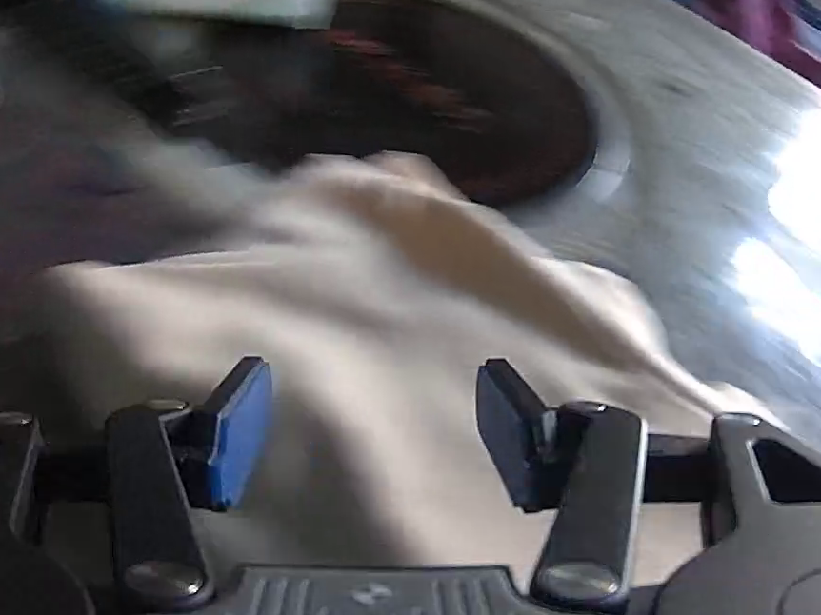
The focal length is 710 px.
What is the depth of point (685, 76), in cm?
46.0
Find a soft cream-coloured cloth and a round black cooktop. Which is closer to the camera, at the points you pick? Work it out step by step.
Soft cream-coloured cloth: at (373, 288), depth ≈ 22.8 cm
Round black cooktop: at (406, 73), depth ≈ 38.7 cm
Comparison: 22.8 < 38.7
Answer: soft cream-coloured cloth
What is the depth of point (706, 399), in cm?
21.1
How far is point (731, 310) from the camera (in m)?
0.285
